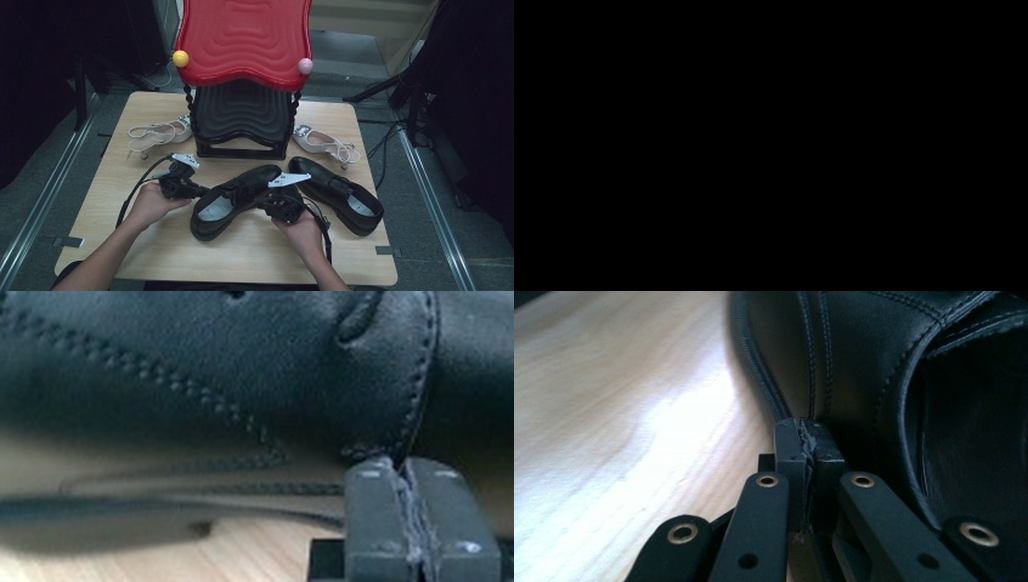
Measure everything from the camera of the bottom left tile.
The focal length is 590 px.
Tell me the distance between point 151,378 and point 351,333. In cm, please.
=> 3.4cm
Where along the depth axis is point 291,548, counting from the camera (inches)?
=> 6.6in
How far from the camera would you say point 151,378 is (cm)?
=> 10.2cm
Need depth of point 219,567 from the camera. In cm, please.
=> 17.4cm
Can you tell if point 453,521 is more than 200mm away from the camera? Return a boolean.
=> false
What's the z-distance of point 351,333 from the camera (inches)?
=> 3.9in
